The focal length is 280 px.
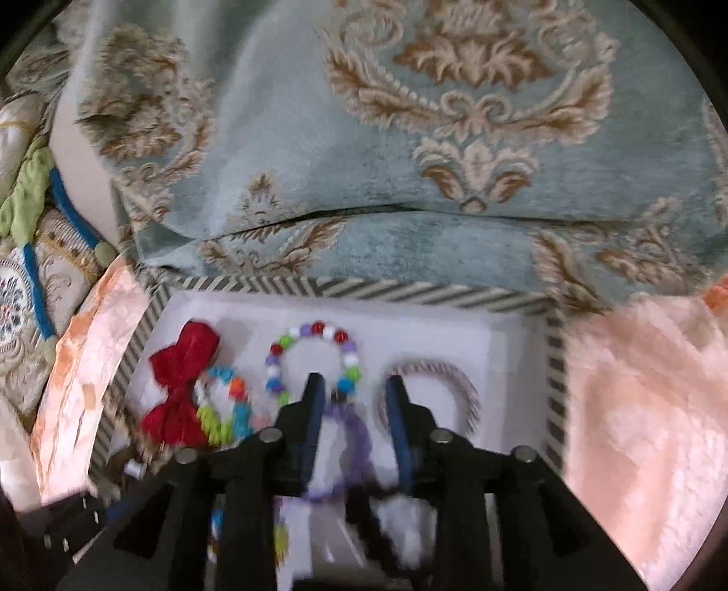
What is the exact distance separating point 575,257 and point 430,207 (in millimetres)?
105

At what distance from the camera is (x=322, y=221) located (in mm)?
208

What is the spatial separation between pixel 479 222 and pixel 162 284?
0.286 meters

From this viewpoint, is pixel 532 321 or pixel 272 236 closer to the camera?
pixel 532 321

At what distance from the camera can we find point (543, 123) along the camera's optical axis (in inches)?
4.38

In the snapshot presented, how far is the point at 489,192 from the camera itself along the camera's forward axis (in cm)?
15.1

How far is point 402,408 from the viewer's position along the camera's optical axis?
0.095 m

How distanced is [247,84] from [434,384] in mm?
264

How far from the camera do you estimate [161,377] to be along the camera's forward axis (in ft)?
0.608

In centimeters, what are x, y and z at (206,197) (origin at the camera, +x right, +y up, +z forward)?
(-14.7, 11.4, 23.9)

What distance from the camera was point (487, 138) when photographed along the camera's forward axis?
0.132 metres

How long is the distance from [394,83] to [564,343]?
0.583ft

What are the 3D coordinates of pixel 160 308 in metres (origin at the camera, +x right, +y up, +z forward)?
(-0.192, 0.002, 0.233)

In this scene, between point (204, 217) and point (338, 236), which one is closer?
point (338, 236)

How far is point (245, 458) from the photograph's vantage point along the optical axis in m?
0.068

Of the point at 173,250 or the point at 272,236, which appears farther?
the point at 173,250

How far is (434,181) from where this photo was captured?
15.9 cm
